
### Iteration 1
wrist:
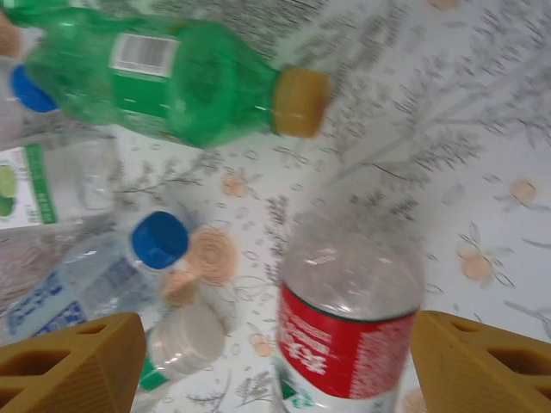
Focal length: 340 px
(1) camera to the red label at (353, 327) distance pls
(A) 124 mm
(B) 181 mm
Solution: (A) 124 mm

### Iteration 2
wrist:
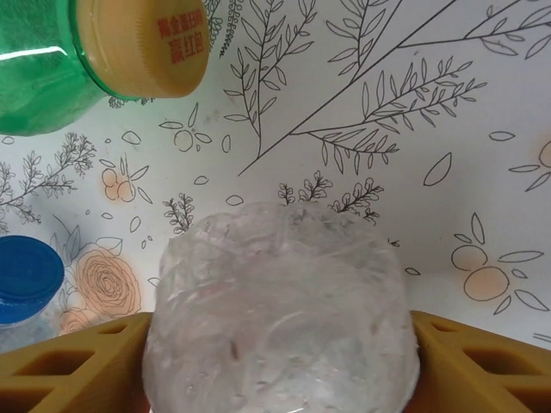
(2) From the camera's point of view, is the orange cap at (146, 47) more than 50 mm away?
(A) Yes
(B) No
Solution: (A) Yes

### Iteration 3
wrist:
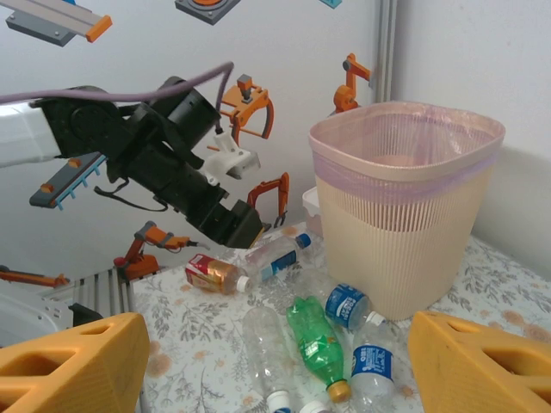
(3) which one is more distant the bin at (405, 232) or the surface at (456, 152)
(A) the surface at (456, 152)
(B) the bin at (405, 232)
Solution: (A) the surface at (456, 152)
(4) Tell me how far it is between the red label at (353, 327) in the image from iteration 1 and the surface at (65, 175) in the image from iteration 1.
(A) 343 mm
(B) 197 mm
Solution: (B) 197 mm

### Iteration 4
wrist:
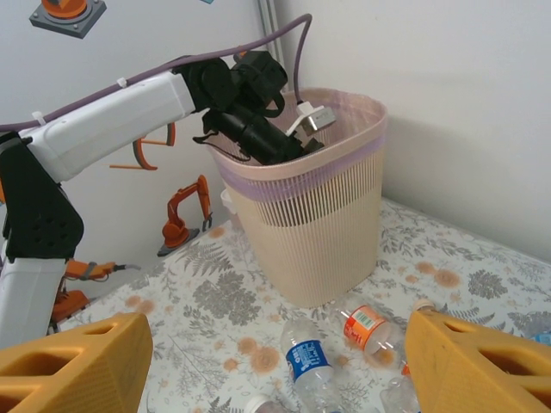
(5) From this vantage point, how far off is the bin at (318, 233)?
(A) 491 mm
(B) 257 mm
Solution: (A) 491 mm
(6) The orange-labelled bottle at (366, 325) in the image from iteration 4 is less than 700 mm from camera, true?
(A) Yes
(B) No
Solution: (A) Yes
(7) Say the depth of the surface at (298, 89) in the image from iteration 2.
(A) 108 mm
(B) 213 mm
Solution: (A) 108 mm
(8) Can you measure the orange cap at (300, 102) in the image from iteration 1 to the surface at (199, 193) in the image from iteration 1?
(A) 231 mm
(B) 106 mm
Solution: (B) 106 mm
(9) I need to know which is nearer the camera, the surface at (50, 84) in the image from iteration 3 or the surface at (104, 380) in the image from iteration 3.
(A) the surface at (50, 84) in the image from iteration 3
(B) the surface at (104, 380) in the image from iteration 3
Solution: (B) the surface at (104, 380) in the image from iteration 3
